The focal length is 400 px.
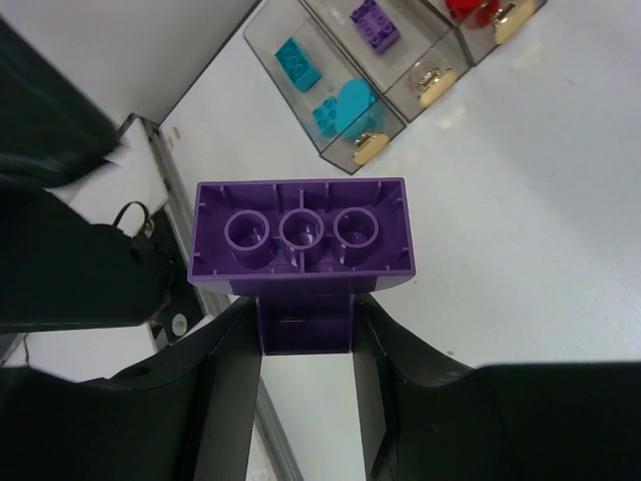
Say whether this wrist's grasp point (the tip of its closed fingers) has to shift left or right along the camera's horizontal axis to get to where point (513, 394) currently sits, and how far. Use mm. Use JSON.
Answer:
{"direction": "right", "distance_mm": 21}

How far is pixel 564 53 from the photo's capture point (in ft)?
1.108

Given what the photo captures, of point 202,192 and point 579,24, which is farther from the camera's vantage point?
point 579,24

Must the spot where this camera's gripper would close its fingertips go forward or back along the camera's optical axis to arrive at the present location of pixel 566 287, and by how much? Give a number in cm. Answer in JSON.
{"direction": "forward", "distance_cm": 16.3}

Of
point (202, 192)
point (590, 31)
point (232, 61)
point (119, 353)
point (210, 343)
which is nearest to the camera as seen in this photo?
point (210, 343)

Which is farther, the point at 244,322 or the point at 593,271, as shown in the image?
the point at 593,271

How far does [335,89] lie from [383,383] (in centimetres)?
44.5

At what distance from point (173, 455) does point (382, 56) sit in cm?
45.3

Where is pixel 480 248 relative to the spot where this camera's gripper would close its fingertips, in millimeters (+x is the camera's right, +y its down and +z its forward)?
(146, -15, 204)

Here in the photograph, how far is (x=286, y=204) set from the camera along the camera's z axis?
0.415 feet

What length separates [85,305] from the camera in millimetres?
120

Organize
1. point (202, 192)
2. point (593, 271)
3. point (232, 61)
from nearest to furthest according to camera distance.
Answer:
point (202, 192) → point (593, 271) → point (232, 61)

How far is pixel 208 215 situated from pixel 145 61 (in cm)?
64.1

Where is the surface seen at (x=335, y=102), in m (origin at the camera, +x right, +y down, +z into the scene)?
(0.014, -0.155, 0.437)

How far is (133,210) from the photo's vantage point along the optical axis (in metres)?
0.649

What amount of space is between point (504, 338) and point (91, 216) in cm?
71.2

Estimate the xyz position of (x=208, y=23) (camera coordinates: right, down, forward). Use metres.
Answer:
(-0.184, -0.356, 0.635)

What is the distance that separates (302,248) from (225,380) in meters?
0.042

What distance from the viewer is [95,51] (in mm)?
587

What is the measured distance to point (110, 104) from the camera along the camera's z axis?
665 mm

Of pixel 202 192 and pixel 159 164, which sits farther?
pixel 159 164

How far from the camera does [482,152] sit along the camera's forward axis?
0.364m

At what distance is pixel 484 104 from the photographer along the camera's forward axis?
369 mm

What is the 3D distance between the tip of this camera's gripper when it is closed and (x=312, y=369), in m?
0.301

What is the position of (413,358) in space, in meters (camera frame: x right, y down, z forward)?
(0.018, 0.023, 0.081)

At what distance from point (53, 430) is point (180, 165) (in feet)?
2.027

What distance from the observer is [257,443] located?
45.1 centimetres
